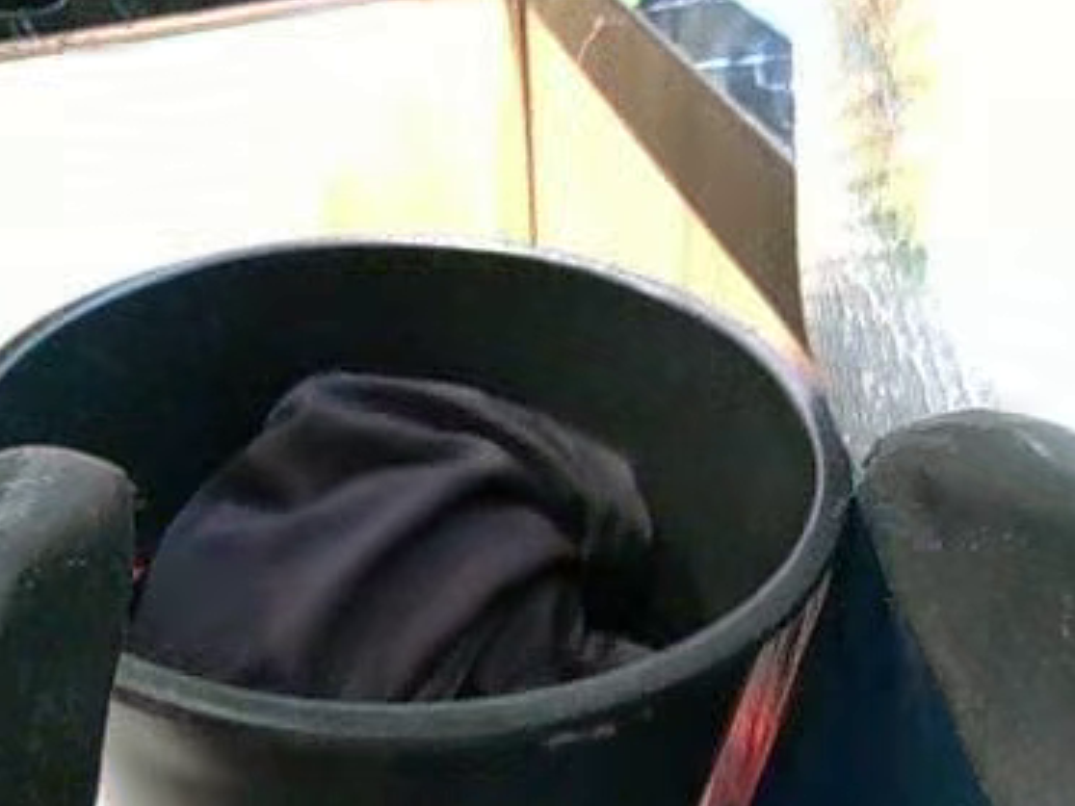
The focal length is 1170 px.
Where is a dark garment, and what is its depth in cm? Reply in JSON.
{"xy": [417, 538], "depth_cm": 44.4}
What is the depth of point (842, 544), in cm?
34.4
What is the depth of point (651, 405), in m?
0.502
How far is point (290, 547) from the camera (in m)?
0.447
